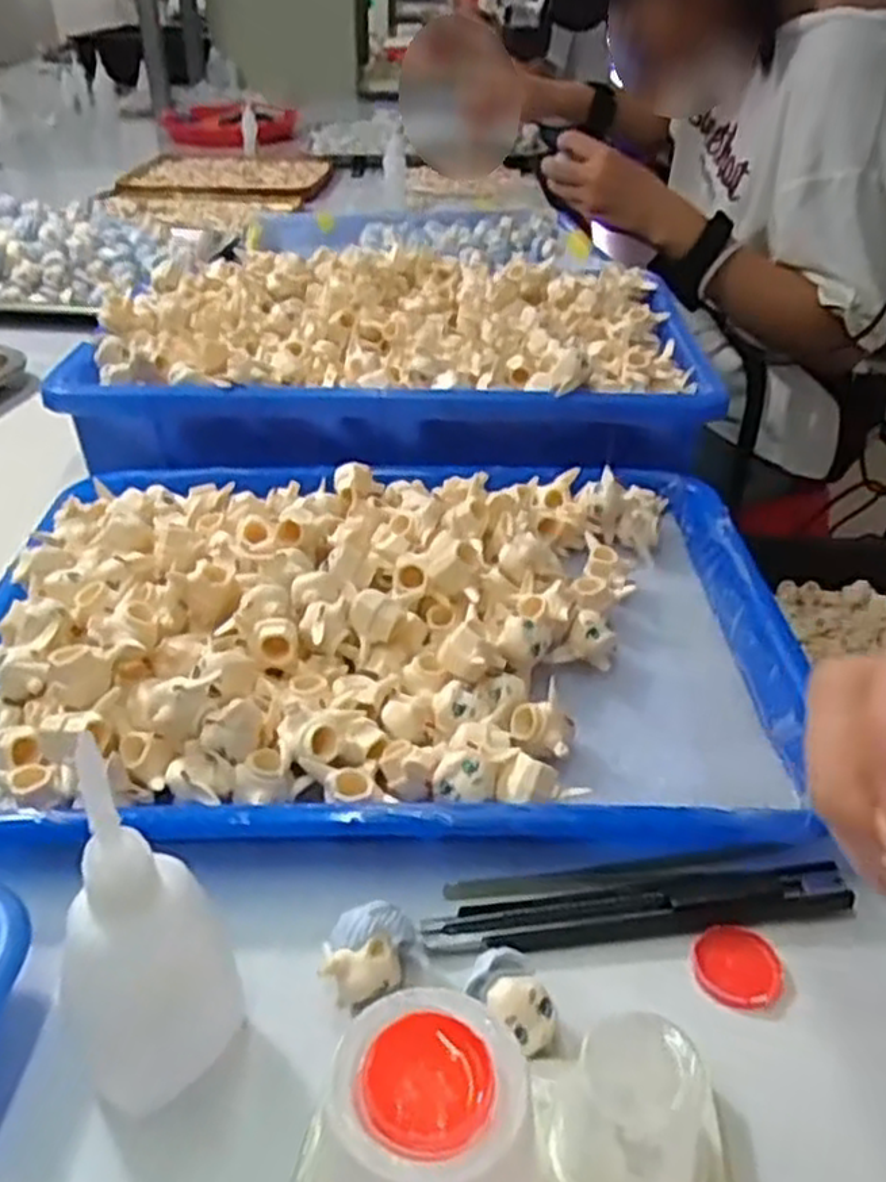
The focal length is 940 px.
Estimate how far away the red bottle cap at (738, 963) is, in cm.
28.1
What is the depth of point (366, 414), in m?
0.56
